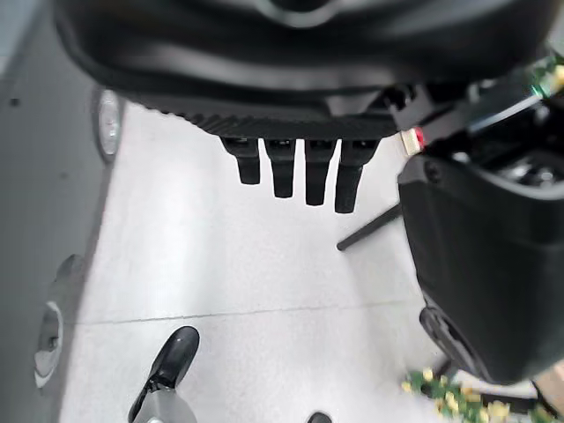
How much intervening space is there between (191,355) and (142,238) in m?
0.263

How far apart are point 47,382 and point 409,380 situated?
0.758 m

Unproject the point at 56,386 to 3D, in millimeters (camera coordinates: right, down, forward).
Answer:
(-403, 277, 441)

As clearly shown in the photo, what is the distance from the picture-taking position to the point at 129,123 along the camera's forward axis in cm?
63.0

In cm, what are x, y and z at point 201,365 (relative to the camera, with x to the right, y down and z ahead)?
(-19.5, 29.3, 54.6)

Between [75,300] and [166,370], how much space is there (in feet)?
0.704

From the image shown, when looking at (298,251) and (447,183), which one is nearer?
(447,183)

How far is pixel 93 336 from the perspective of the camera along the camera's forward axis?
49.3cm

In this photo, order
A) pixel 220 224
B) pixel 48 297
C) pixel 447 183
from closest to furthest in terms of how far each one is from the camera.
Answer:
pixel 447 183 → pixel 48 297 → pixel 220 224

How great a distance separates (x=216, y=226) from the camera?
0.641 m

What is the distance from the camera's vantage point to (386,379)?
0.666 m

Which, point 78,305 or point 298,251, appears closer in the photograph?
point 78,305

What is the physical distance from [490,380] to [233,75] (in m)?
0.101

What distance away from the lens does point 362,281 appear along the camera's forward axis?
740 millimetres

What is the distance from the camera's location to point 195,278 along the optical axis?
1.933 ft

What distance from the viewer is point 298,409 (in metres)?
0.575

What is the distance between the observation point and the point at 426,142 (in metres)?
0.067

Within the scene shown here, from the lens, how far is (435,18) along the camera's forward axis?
45 millimetres

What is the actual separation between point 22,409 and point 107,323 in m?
0.160

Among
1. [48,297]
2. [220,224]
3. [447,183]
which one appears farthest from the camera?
[220,224]

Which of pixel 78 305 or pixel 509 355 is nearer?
pixel 509 355

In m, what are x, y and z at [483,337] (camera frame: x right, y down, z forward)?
(0.048, 0.030, 0.070)

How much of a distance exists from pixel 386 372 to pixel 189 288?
52.0 centimetres
